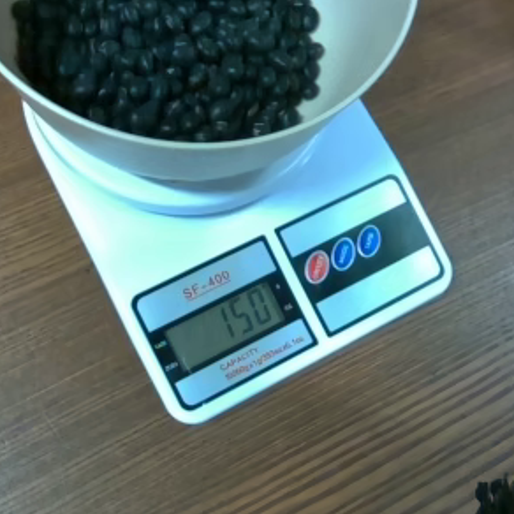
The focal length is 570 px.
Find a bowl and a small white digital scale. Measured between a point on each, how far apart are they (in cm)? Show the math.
Bowl: pixel (365, 14), depth ≈ 23.3 cm
Small white digital scale: pixel (249, 287), depth ≈ 25.7 cm
Difference in the image plane ≈ 12.1 cm
Depth difference = 25.7 - 23.3 = 2.4 cm
Distance = sqrt(difference in the image plane^2 + depth difference^2) = sqrt(12.1^2 + 2.4^2) = 12.3 cm
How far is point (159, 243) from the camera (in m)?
0.253
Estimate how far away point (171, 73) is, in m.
0.231
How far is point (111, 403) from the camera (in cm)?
25.9
